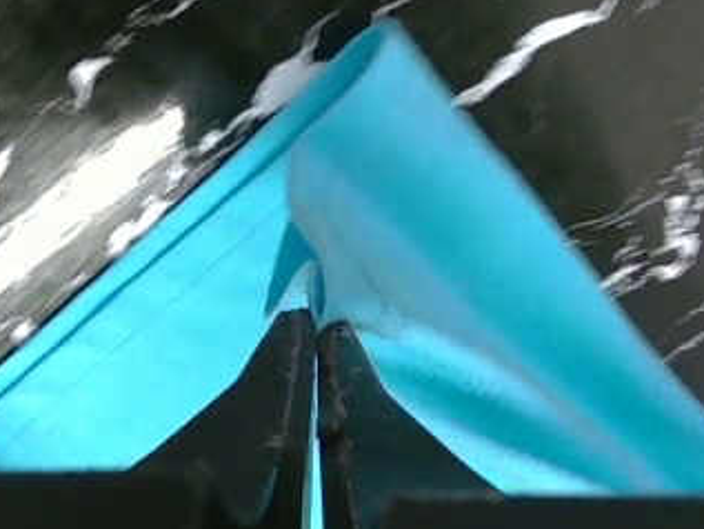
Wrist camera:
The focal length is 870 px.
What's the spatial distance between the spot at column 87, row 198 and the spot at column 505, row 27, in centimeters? About 12.1 cm.
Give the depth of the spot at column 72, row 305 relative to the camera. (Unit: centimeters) Maybe 22.8 cm.
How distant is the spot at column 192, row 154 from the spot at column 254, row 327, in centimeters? I get 5.2 cm.
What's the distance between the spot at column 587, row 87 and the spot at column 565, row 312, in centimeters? roughly 7.0 cm
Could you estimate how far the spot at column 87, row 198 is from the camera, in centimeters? Approximately 21.9 cm.
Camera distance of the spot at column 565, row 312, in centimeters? 27.4 cm from the camera.
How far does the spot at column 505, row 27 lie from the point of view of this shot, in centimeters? Estimated at 23.7 cm.
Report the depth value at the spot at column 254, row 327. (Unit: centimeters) Roughly 24.1 cm.
